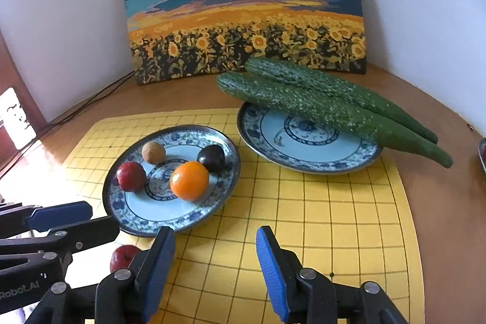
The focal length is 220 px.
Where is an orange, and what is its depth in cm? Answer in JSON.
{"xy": [189, 180], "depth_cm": 18.3}
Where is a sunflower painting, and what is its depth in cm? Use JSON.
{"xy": [213, 0], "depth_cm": 33.2}
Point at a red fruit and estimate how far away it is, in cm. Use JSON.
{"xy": [130, 175], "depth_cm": 20.6}
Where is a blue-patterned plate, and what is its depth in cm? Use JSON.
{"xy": [298, 144], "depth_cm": 22.6}
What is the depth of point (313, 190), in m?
0.190
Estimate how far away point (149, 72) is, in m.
0.432
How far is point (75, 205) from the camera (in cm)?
15.1
